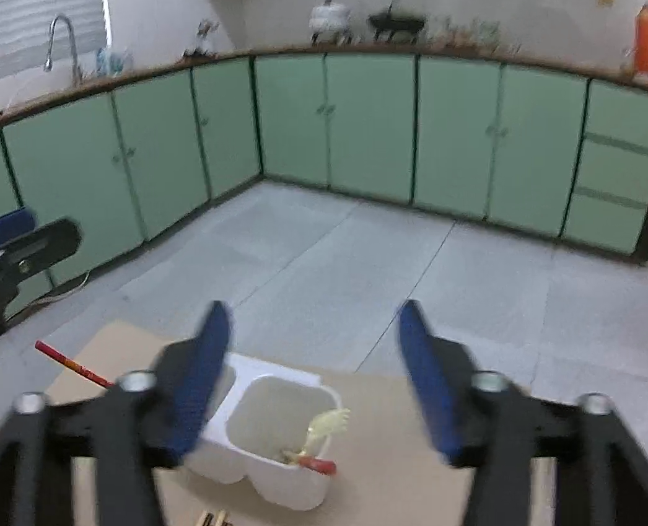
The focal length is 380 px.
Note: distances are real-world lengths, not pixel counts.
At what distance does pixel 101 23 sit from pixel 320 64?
1.219 meters

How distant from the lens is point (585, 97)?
109.1cm

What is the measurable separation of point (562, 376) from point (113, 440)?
3.909 feet

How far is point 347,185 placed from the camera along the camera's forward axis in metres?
1.929

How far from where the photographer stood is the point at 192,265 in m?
1.514

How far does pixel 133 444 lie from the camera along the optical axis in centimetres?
6.4

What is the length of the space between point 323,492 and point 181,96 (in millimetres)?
1690

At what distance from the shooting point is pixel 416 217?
1762mm

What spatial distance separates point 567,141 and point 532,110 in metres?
0.189

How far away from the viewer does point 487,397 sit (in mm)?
81

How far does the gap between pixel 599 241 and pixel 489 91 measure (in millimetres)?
809

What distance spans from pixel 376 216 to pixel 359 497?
1.573 metres

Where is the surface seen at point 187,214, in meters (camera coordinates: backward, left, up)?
(-1.772, 0.670, 0.230)

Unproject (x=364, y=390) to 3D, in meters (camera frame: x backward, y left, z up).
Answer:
(-0.404, -0.045, -0.142)

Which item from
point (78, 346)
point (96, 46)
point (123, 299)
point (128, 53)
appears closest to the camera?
point (78, 346)

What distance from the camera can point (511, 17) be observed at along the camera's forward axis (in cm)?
145.4

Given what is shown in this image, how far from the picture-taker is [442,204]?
1.696 metres

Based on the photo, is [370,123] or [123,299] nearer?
[123,299]

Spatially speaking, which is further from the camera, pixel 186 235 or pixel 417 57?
pixel 186 235

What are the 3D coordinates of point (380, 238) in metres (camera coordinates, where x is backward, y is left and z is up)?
(-1.629, -0.242, 0.105)

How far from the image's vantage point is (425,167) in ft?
5.388

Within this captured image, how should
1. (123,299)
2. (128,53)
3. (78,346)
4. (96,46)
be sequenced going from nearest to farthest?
(78,346) → (123,299) → (96,46) → (128,53)
